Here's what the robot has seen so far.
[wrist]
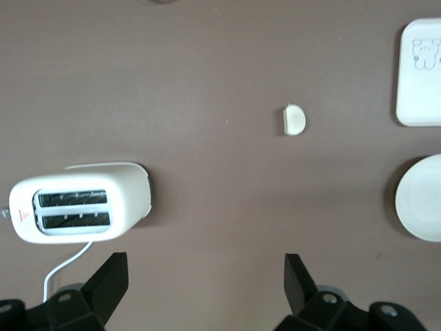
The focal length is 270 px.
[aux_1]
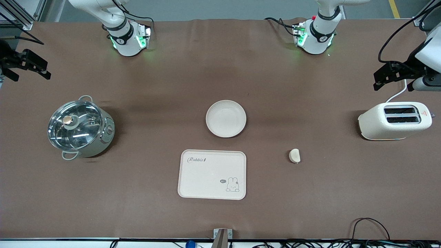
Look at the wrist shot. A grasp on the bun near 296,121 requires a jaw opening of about 0.049m.
